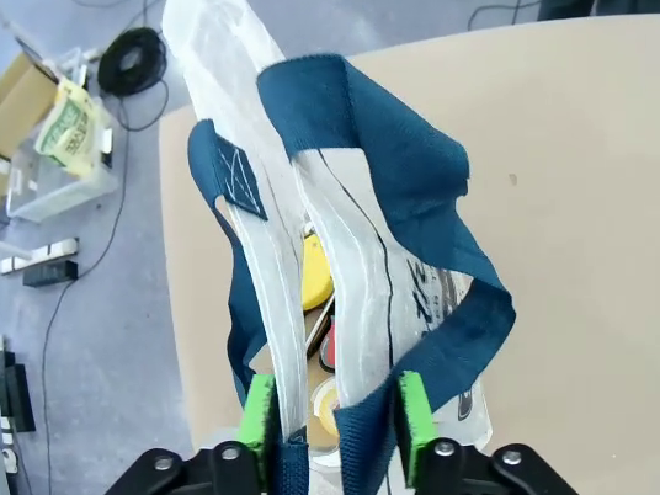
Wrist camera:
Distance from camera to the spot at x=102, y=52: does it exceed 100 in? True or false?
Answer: false
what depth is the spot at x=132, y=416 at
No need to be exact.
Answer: ~142 cm
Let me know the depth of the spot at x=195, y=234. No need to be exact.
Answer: ~44 cm
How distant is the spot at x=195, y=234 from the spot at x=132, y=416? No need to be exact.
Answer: ~129 cm
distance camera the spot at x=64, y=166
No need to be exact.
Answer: ~144 cm
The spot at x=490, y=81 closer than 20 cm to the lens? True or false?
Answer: false
